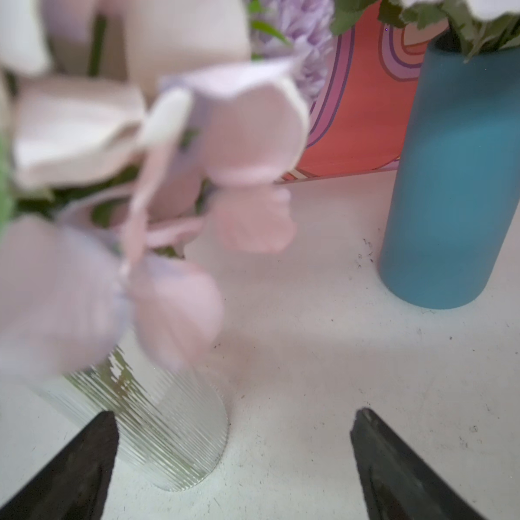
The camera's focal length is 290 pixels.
Question: How far away from the fingertips is the blue vase at (483,102)?
Answer: Approximately 224 mm.

